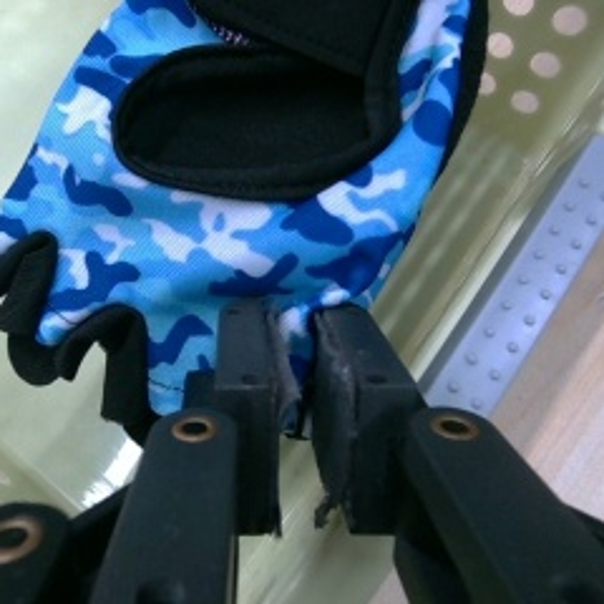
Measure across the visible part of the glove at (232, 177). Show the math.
Real size ≈ 6.6 cm
Edge pixels: (68, 74), (386, 273)
Size in pixels = √((386 − 68)² + (273 − 74)²) = 375 px
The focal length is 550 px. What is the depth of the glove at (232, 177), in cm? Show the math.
Distance from the camera = focal length × real size / size in pixels = 550 × 6.6 / 375 = 9.7 cm
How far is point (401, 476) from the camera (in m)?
0.072
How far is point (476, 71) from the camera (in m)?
0.093
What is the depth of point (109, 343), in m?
0.095
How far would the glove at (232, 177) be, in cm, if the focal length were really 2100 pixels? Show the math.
Distance from the camera = focal length × real size / size in pixels = 2100 × 6.6 / 375 = 37.0 cm
